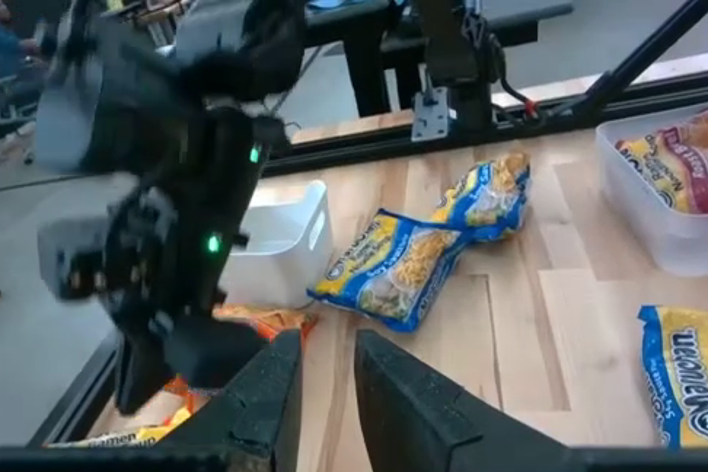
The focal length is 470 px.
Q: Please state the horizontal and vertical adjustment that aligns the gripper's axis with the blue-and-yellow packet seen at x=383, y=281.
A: right 8.1 cm, down 10.9 cm
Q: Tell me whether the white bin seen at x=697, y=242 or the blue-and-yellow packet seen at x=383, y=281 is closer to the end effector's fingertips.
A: the blue-and-yellow packet
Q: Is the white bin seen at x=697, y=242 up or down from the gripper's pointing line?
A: down
